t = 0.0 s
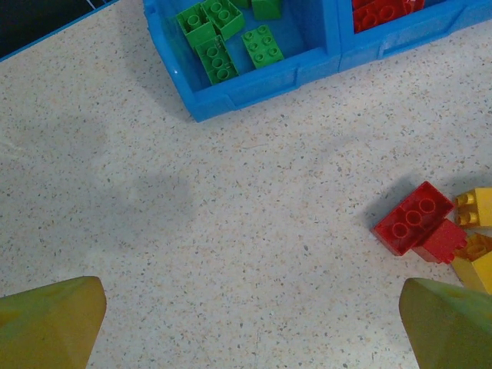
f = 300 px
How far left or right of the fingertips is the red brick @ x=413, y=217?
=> From here, 142 mm right.
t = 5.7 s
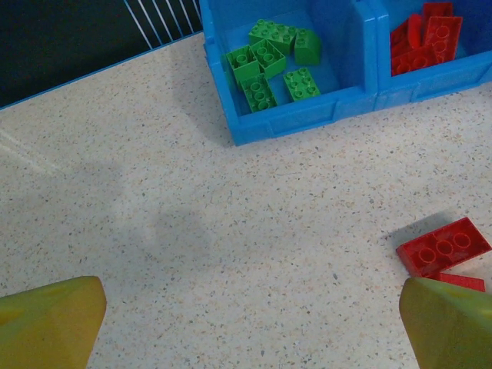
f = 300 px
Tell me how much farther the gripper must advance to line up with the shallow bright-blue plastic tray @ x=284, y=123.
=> Roughly 241 mm.
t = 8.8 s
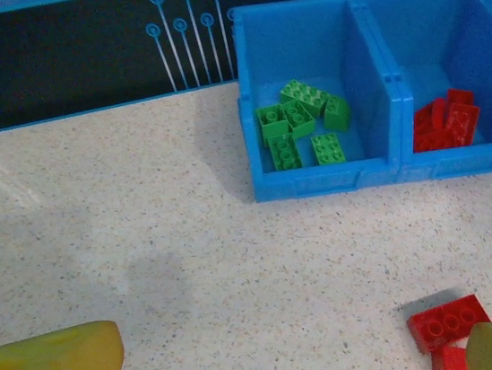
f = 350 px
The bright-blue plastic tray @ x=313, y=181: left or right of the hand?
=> Right, that's it.
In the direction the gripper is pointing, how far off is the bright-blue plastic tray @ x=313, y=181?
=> The bright-blue plastic tray @ x=313, y=181 is 272 mm ahead.
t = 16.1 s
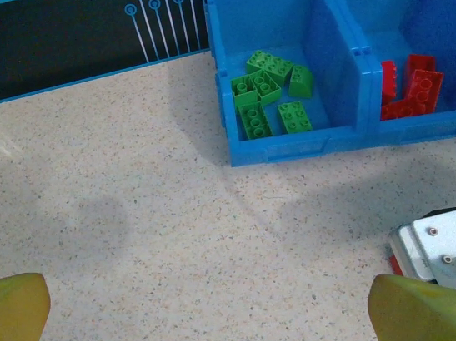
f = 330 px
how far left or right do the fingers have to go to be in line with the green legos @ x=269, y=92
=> About 86 mm right, I think.
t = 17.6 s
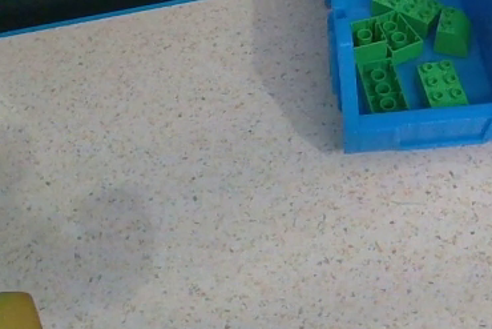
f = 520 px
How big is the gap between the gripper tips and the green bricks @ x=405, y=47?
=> Distance is 404 mm.
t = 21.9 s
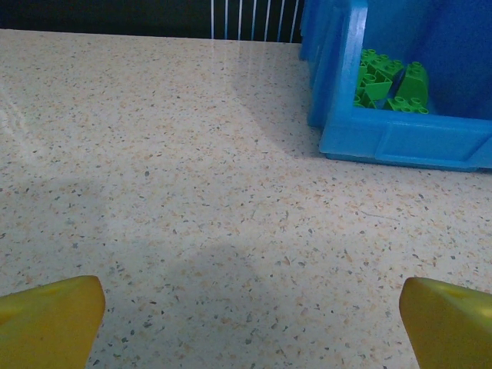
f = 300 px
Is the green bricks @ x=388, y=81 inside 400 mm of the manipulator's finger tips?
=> yes
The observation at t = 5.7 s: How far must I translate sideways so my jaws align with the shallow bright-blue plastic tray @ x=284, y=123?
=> Should be 35 mm right.
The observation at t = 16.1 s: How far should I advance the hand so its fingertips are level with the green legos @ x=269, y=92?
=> The green legos @ x=269, y=92: 387 mm.
